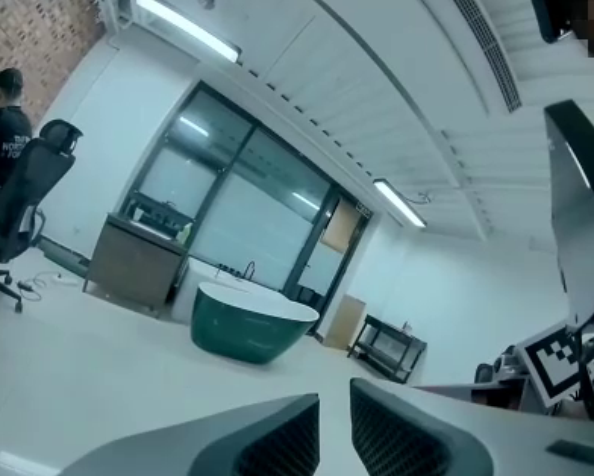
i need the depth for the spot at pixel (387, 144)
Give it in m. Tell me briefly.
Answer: Close to 2.67 meters.
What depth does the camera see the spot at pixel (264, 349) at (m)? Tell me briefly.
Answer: 2.00 meters or so.
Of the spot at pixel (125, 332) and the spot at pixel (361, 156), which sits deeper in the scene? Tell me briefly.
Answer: It would be the spot at pixel (361, 156).
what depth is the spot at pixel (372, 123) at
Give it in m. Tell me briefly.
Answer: It's about 2.47 meters away.
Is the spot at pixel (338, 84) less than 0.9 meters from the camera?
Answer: no
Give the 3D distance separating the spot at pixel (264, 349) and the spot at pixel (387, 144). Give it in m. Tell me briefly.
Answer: That's roughly 2.73 meters.
